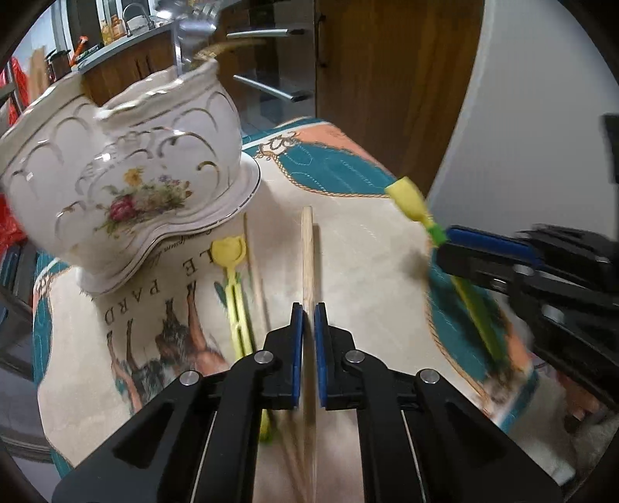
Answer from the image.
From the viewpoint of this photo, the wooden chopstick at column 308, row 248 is 153 mm away.
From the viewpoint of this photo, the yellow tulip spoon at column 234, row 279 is 152 mm away.
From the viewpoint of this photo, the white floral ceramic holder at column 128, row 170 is 96 mm away.
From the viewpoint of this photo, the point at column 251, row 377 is 68 mm away.
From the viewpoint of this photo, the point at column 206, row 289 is 150 mm away.
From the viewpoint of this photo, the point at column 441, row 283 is 145 mm away.
